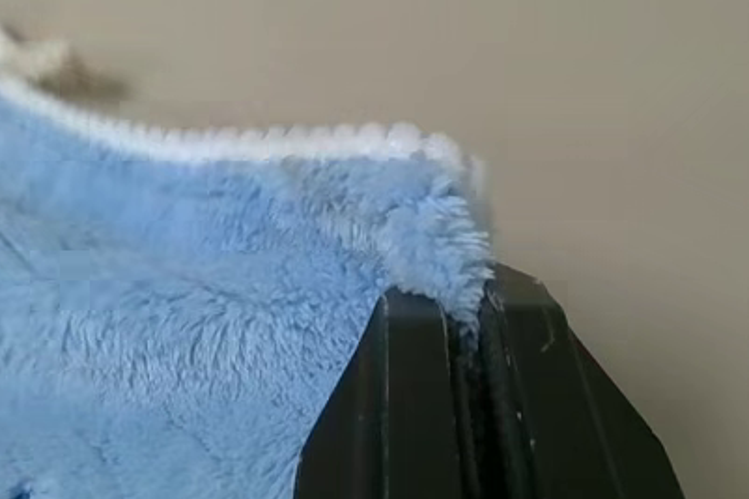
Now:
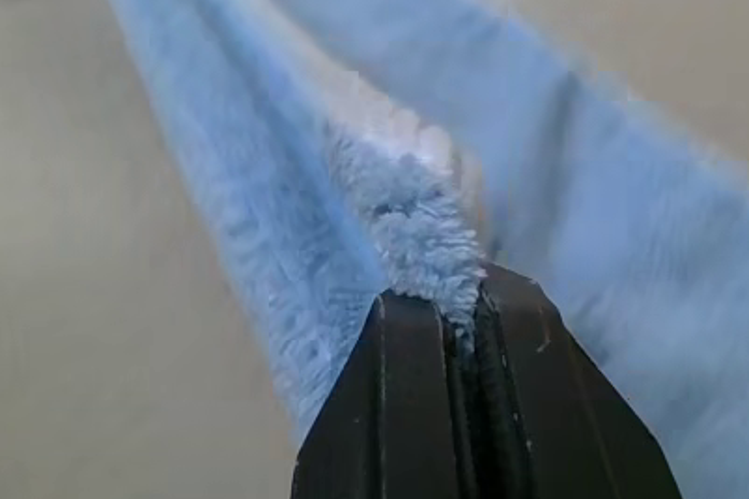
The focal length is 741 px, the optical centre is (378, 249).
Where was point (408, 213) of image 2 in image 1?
moved
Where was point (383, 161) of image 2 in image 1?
moved
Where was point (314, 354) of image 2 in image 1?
moved
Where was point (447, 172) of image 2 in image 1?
moved
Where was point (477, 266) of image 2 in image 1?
moved
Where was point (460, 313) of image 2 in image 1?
moved
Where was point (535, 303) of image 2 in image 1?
on the gripper
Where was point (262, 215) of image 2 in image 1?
moved
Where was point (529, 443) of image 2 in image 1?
on the gripper
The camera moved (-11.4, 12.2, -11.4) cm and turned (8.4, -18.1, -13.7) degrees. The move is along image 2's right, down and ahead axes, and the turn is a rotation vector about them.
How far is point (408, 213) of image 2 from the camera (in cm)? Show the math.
Match in image 1: it moved, so can't triangulate
Depth ~ 9.3 cm
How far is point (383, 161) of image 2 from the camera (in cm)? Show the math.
Match in image 1: it moved, so can't triangulate
Depth ~ 9.7 cm
